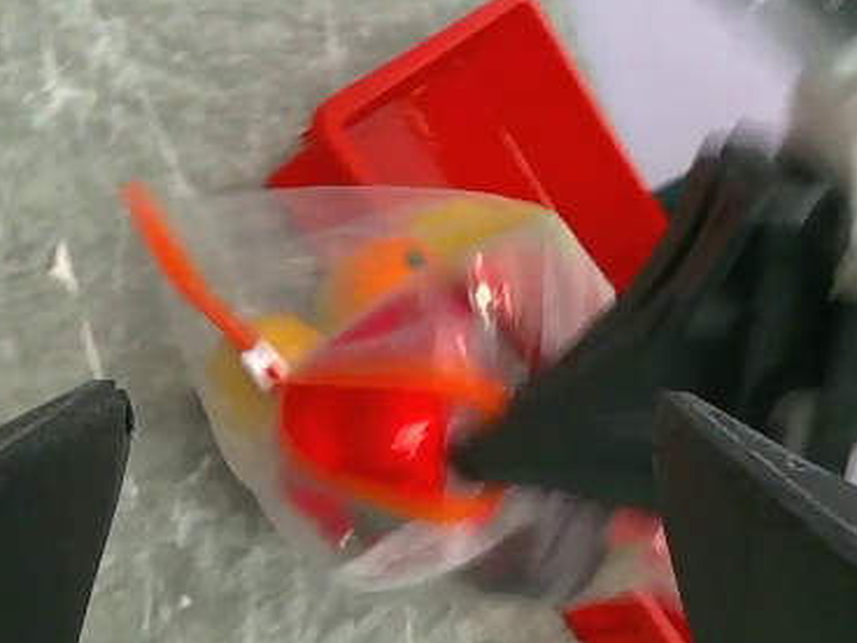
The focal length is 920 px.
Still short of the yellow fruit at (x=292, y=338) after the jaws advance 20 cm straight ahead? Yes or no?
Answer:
no
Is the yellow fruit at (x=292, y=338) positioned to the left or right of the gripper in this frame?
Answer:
The yellow fruit at (x=292, y=338) is positioned to the gripper's left.
